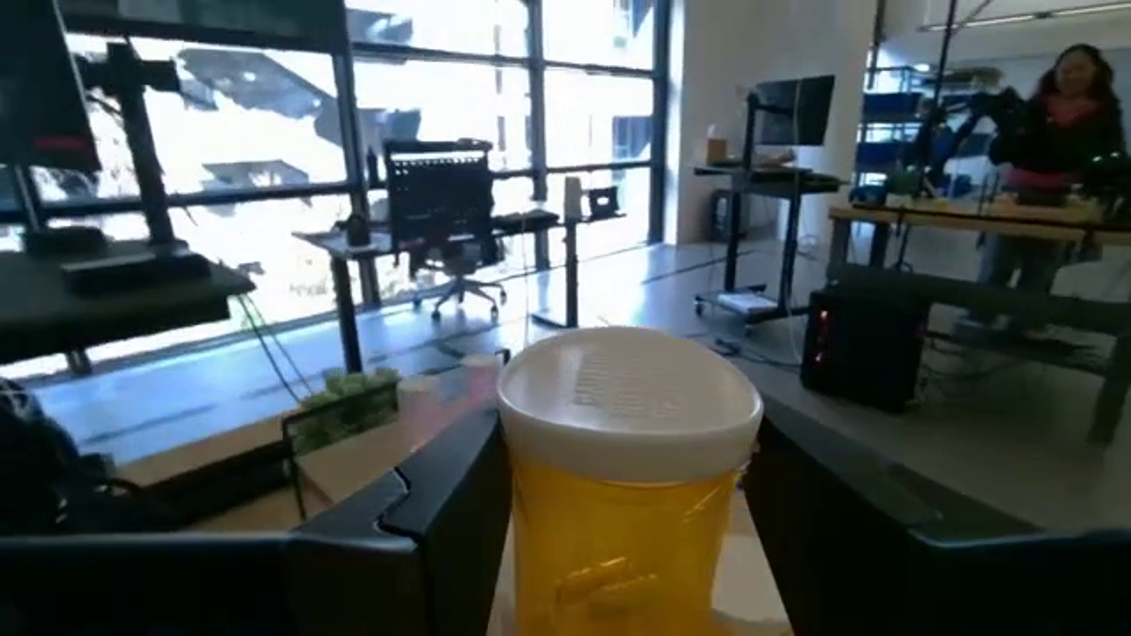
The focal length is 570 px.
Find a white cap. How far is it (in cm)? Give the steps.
Position in the image: (630, 403)
Edges: (500, 404), (760, 404)
Size in pixels = 760 - 500 = 260 px
Actual size: about 4.2 cm
Distance = focal length * actual size / size in pixels = 570 * 4.2 / 260 = 9.2 cm
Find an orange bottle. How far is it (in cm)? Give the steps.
Position in the image: (622, 504)
Edges: (513, 481), (737, 481)
Size in pixels = 737 - 513 = 224 px
Actual size: about 3.6 cm
Distance = focal length * actual size / size in pixels = 570 * 3.6 / 224 = 9.2 cm
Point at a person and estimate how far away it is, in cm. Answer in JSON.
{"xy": [1061, 106], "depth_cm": 285.5}
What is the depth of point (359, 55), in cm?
355.7
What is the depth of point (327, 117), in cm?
352.1
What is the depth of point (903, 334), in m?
2.49
